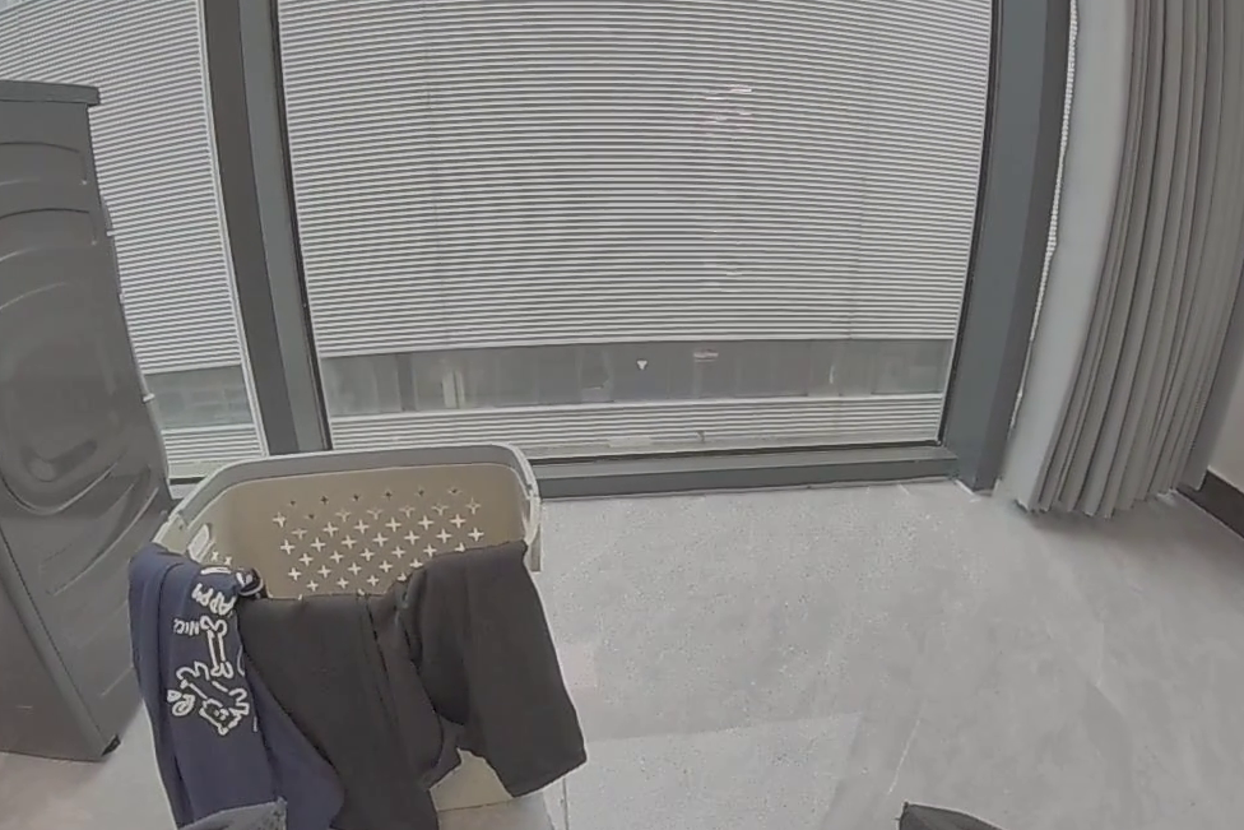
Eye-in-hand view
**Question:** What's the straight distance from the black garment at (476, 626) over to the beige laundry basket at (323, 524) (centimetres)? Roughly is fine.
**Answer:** approx 34 centimetres

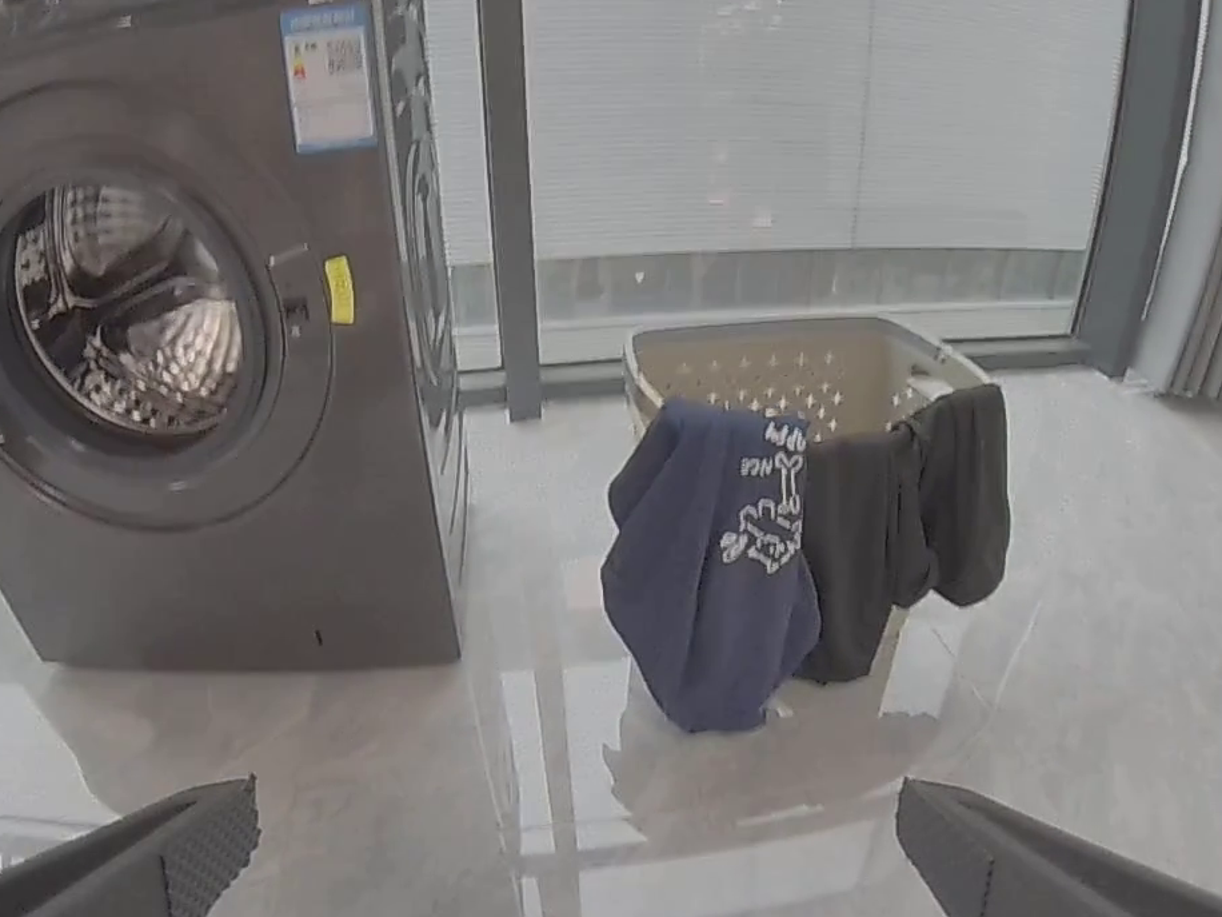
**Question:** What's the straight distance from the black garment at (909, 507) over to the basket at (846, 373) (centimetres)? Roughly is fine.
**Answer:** approx 28 centimetres

